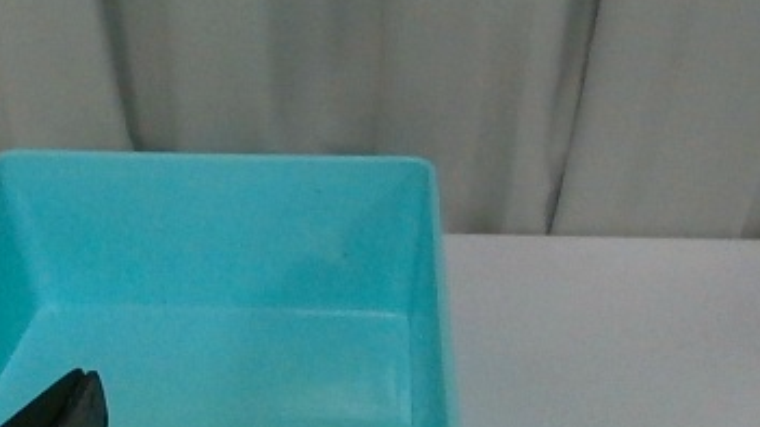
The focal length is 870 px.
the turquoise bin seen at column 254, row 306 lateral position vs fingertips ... left by 0.070 meters
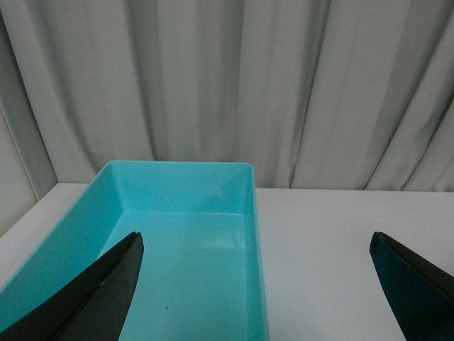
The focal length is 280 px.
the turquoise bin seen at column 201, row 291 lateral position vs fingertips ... left by 0.042 meters
